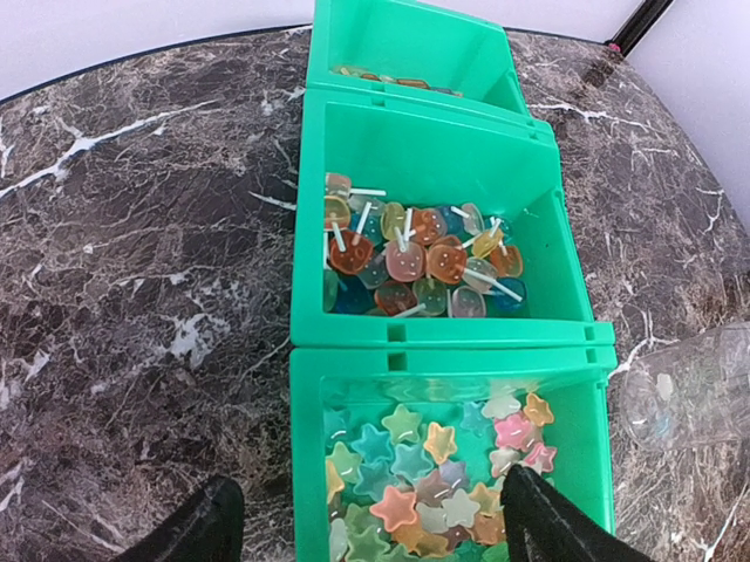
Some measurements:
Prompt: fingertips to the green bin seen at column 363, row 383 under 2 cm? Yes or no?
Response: No

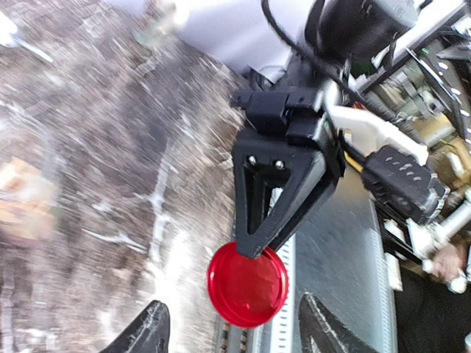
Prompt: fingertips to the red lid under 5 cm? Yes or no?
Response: No

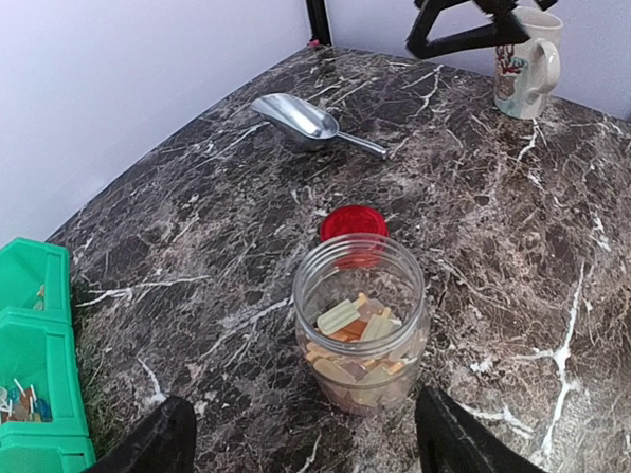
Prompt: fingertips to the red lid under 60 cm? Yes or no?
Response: Yes

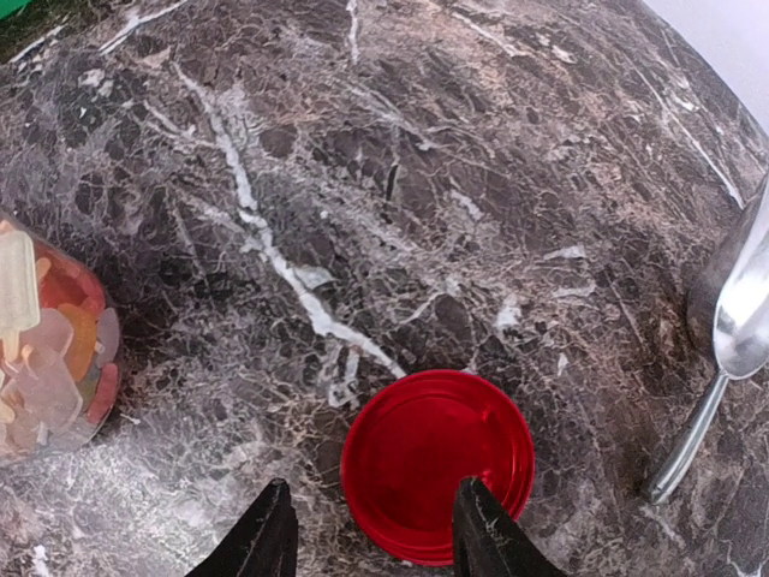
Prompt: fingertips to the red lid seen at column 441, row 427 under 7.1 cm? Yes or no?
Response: Yes

